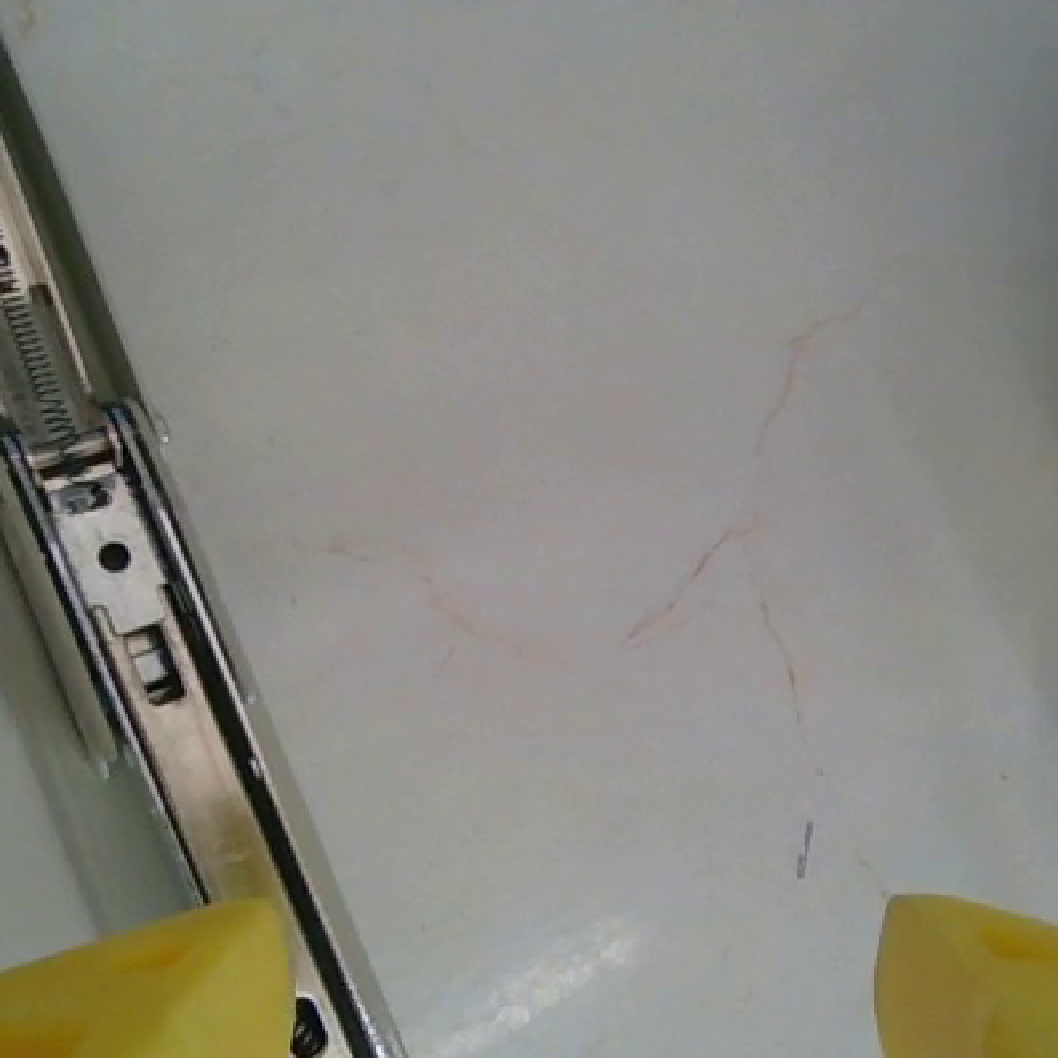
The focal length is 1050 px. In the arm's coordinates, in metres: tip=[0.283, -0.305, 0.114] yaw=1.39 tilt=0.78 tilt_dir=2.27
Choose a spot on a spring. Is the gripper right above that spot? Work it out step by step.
Spring: at (35, 361)
Where the gripper would land: (320, 850)
Offset right in the image ≈ -0.042 m
Offset up in the image ≈ 0.067 m
Image right, in the arm's axes = (cos(yaw), sin(yaw)) = (cos(1.39), sin(1.39)) = (0.180, 0.984)
Image up, in the arm's axes = (-sin(yaw), cos(yaw)) = (-0.984, 0.180)
Move = offset right · image right + offset up · image up = -0.042 · (0.180, 0.984) + 0.067 · (-0.984, 0.180) = (-0.073, -0.029) m
Goal = tip + move = (0.283, -0.305) + (-0.073, -0.029) = (0.210, -0.334) m
Length of the move = √((-0.073)² + (-0.029)²) = 0.079 m
Lined up (within 0.02 m)? 0.079 ≥ 0.02, so no
